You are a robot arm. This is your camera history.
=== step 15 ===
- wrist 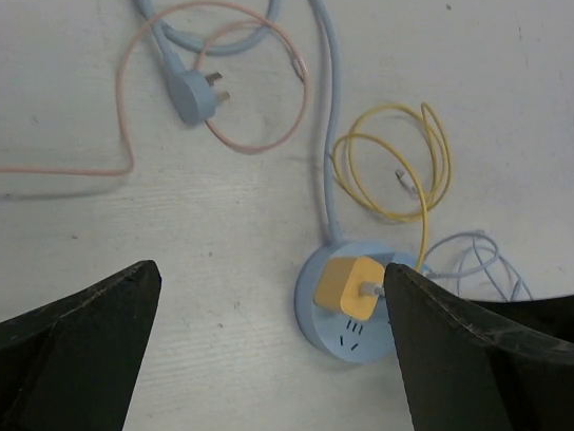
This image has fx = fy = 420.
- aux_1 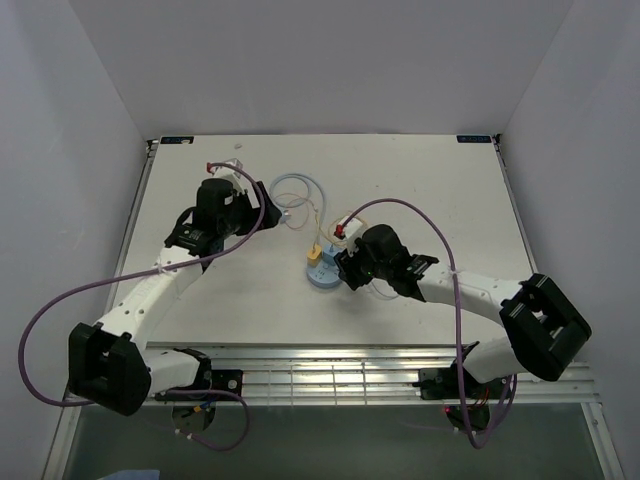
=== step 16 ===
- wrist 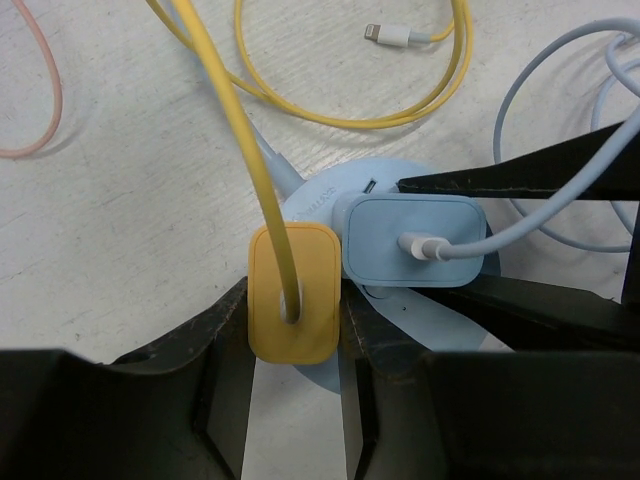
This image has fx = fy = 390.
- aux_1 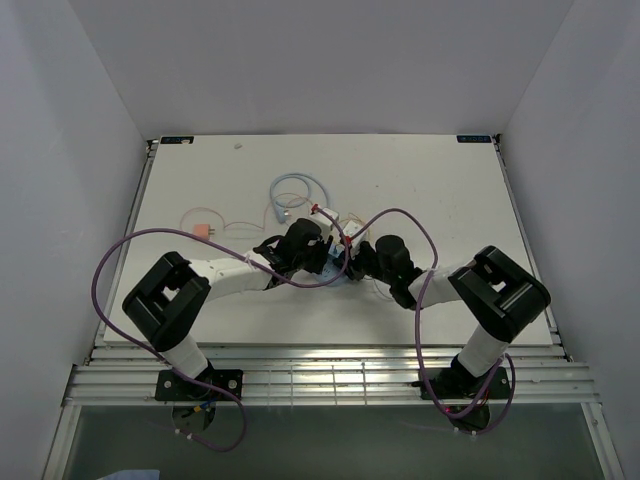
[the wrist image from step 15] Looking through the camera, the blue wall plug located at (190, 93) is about 29.5 cm away.
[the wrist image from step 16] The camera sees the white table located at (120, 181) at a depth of 18.2 cm.
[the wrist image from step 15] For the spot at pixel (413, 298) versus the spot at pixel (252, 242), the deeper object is the spot at pixel (252, 242).
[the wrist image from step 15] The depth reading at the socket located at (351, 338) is 33.1 cm.
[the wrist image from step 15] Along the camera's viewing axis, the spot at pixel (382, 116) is 39.2 cm out.
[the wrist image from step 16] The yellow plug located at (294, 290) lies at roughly 10.8 cm from the camera.
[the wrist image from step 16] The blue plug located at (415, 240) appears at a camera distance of 10.3 cm.
